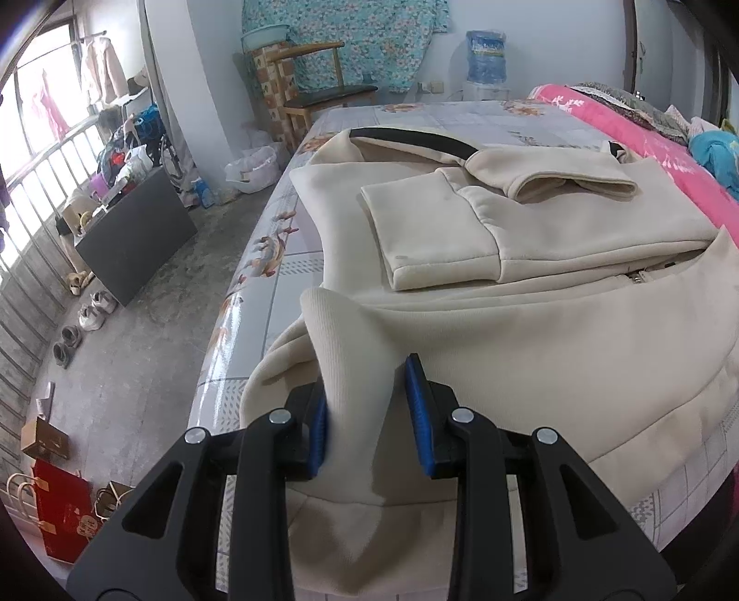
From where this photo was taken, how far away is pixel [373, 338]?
12 centimetres

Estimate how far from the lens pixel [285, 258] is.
20 centimetres

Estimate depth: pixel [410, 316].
13 centimetres

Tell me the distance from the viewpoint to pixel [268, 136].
155 centimetres

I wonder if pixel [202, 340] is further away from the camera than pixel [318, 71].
Nope

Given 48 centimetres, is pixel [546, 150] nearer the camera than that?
Yep

